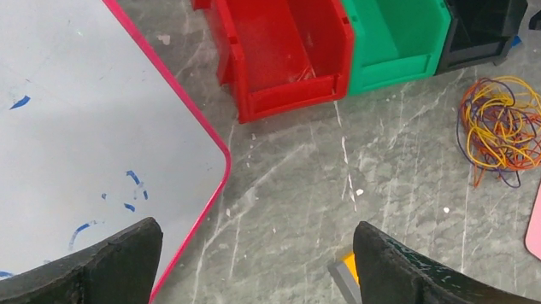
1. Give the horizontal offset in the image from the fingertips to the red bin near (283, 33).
17 millimeters to the right
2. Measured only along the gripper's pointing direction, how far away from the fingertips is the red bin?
313 millimeters
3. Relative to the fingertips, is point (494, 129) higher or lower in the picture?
higher
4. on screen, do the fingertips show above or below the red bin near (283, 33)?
below
